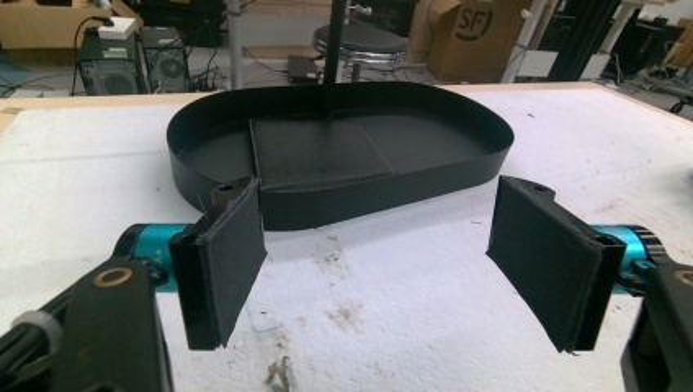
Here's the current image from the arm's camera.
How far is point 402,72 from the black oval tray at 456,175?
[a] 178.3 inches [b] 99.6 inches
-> b
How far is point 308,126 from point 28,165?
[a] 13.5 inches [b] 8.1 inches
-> b
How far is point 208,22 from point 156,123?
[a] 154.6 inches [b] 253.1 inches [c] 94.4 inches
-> c
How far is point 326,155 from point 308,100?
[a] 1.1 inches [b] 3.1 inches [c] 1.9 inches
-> b
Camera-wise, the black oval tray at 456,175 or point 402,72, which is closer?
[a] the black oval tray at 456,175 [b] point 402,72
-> a
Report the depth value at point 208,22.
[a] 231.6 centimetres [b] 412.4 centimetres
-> a
